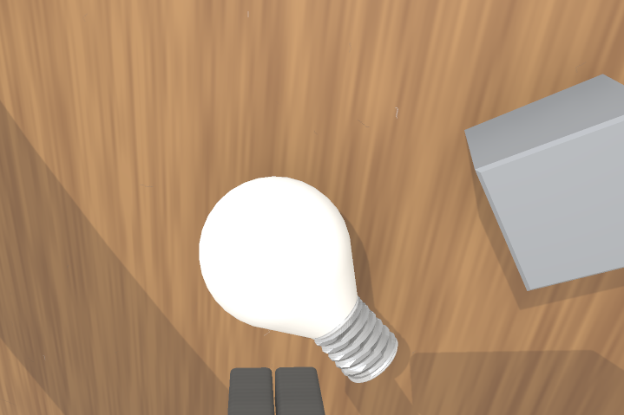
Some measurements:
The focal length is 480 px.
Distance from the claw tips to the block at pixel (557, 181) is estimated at 0.095 m.
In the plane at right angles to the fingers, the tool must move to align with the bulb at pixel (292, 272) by 0.008 m to the right and 0.011 m up.
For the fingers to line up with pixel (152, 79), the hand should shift 0.047 m to the left.
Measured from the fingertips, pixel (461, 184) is 0.110 m away.
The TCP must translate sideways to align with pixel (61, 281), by 0.114 m to the left.
